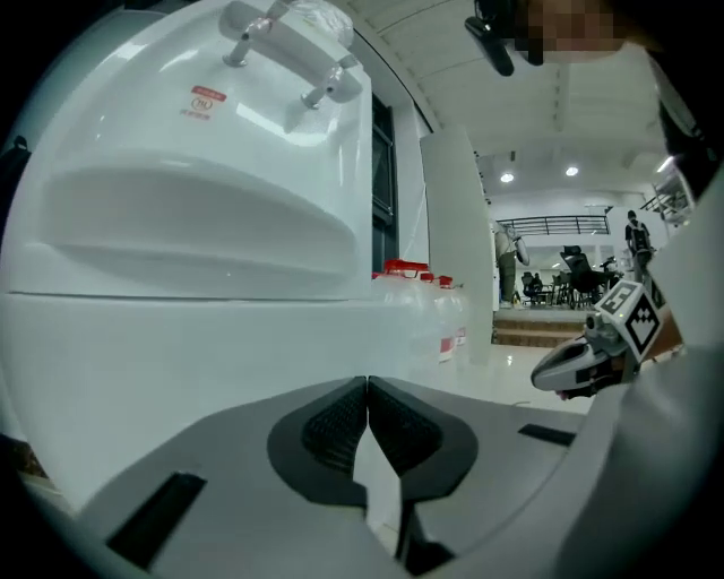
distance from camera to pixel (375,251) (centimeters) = 140.6
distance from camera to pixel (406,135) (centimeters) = 126.2
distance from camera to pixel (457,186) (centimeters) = 102.0
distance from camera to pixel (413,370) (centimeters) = 39.5
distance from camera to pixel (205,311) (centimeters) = 7.2
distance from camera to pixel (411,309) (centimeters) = 40.9
